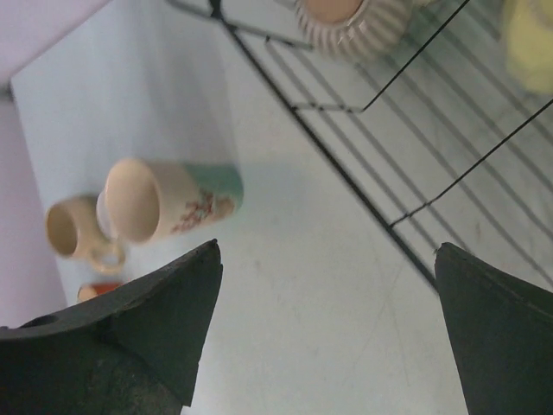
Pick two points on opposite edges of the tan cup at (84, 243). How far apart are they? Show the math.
True size ≈ 11.6 cm
Edge pixels: (62, 201), (100, 272)
Size in pixels = √((100 − 62)² + (272 − 201)²) = 81 px
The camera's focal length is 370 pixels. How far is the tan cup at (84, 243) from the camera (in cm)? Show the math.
Distance = focal length × true size / size in pixels = 370 × 11.6 / 81 = 53.0 cm
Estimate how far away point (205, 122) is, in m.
0.51
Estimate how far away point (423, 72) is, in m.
0.37
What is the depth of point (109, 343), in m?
0.07
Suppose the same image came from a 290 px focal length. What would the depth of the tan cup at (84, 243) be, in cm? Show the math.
Distance = focal length × true size / size in pixels = 290 × 11.6 / 81 = 41.5 cm
